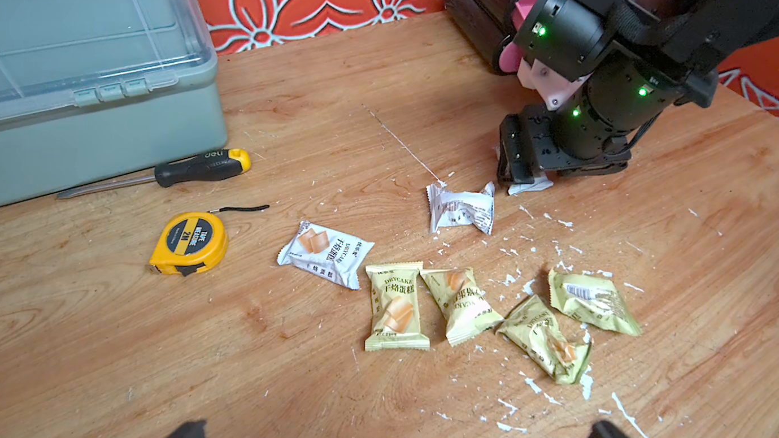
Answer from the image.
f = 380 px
Operator: Which horizontal direction in the image must a gripper holding the white packet at (323,251) go to deliver it to the yellow tape measure, left or right?
Robot: Left
Operator: For the longest reach from an image edge to the yellow tape measure, should the arm enter from the right or left edge?
Robot: Right
